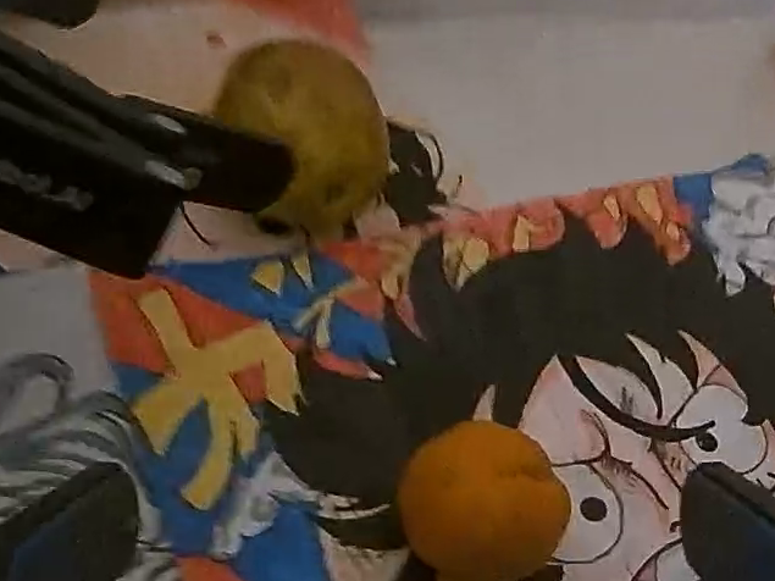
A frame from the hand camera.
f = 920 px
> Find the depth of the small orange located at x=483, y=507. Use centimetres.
Roughly 18.1 cm.
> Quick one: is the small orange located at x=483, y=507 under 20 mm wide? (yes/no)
No.
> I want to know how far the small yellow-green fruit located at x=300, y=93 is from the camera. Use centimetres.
Roughly 24.7 cm.
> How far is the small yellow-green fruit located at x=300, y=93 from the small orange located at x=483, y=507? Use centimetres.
Roughly 12.4 cm.
